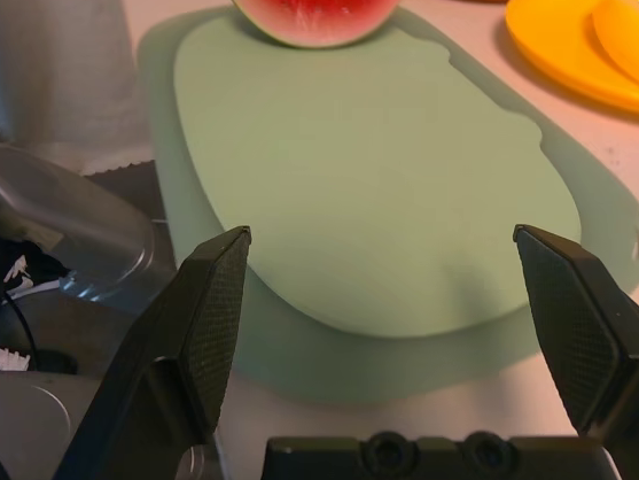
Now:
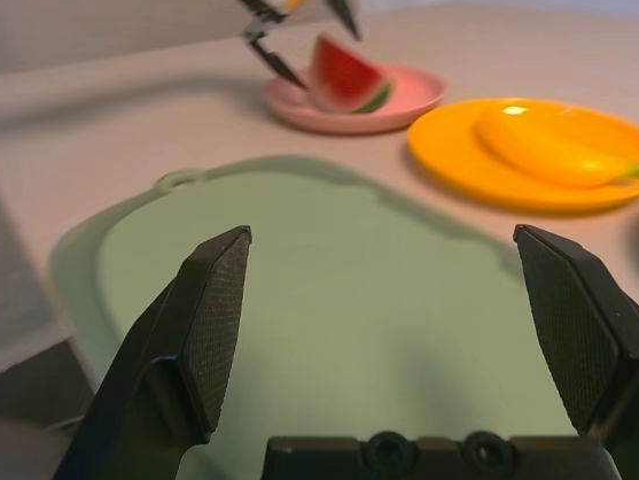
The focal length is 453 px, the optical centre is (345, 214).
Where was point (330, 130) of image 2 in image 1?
out of view
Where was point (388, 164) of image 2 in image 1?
[481, 35]
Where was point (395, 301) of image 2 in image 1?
[422, 152]
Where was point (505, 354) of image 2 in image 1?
[505, 222]
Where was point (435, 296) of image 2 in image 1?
[463, 158]
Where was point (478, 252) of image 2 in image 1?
[529, 131]
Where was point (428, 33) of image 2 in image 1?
out of view
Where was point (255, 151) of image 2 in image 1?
out of view
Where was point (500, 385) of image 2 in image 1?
[487, 244]
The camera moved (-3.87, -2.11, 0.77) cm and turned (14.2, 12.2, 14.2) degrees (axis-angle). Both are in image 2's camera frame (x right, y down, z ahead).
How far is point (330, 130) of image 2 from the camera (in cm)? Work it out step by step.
Same point in image 1: out of view, so can't triangulate
Estimated depth: about 44.6 cm
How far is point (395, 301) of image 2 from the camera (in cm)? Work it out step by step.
Same point in image 1: (422, 152)
Lens distortion: small
Corrected for the turn = (422, 152) rotated by (-14.2, -12.2, -14.2) degrees = (322, 259)
Disparity in x = 322 - 395 = -73 px
Pixels from centre = 322 - 345 = -23 px
Depth = (focal length * move right - pixels from centre * move ahead) / disparity = (453 * (-3.87) - (-23) * 0.77) / (-73) = (-1753.11 - (-17.71)) / (-73) = -1735.4 / (-73) = 23.8 cm
